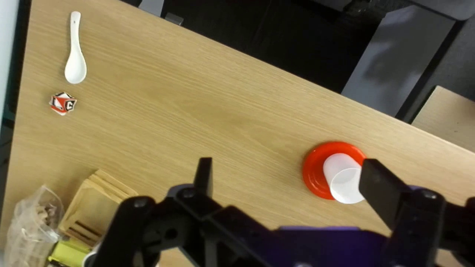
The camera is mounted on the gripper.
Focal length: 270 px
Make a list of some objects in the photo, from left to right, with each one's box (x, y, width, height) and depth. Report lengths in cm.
- clear plastic bag: [4, 185, 60, 82], 63.4 cm
- yellow-green object: [48, 238, 43, 29], 63.4 cm
- red and white die: [49, 92, 28, 24], 57.3 cm
- wooden box: [59, 170, 79, 77], 66.3 cm
- white spoon: [65, 11, 22, 73], 56.1 cm
- red plate: [302, 142, 64, 58], 58.8 cm
- white cup: [323, 153, 41, 51], 56.5 cm

